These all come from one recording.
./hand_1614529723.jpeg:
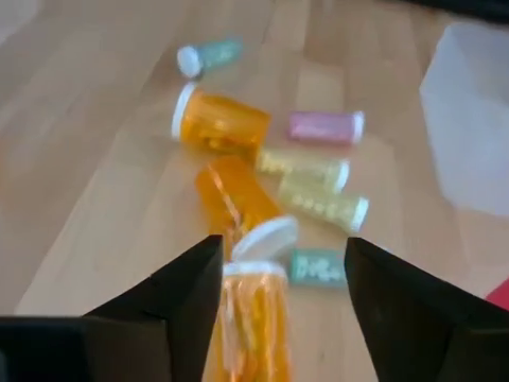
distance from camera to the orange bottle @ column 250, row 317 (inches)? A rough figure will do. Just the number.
7
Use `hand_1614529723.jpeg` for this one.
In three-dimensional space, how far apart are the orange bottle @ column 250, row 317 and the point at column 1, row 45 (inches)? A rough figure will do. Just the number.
14
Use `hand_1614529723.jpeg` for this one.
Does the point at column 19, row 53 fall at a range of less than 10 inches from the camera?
no
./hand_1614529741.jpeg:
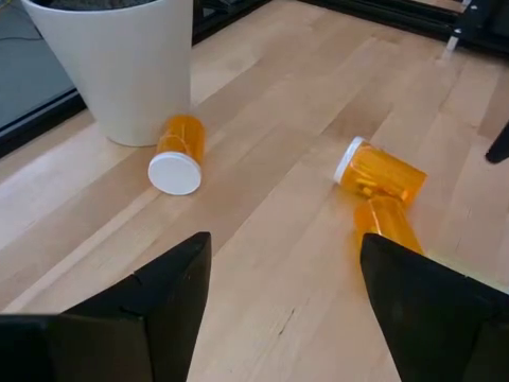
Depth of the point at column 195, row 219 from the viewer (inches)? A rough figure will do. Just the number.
12
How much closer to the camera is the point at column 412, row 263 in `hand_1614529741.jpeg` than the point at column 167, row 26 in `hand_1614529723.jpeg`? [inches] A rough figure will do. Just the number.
12
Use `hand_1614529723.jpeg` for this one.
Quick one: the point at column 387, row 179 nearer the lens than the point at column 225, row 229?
no
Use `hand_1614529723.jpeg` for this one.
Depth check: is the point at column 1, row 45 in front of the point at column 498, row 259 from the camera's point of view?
no
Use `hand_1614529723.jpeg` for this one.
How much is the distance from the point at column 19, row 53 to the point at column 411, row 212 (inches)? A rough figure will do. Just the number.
15
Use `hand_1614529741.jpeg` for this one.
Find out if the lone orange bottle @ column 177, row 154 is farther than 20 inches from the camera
no
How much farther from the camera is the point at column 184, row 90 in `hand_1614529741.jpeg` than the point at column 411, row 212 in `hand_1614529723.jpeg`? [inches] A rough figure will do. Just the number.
3
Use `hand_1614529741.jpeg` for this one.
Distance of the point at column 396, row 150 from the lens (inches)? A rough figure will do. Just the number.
14
